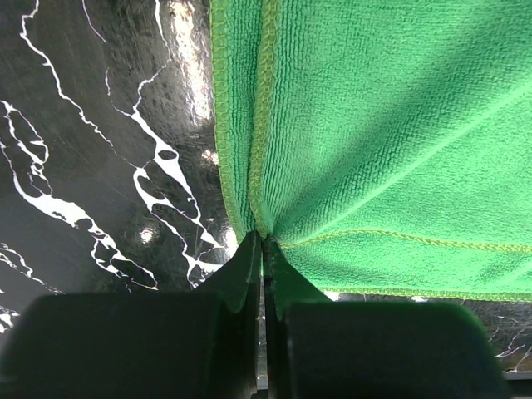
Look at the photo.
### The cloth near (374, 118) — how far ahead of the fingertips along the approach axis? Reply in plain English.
The fingertips would draw level with the cloth after a forward move of 1.7 cm.

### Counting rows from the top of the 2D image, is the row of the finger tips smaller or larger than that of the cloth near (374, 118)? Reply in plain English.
The row number is larger for the finger tips.

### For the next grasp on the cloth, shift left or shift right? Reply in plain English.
To center on the cloth, the arm must translate right.

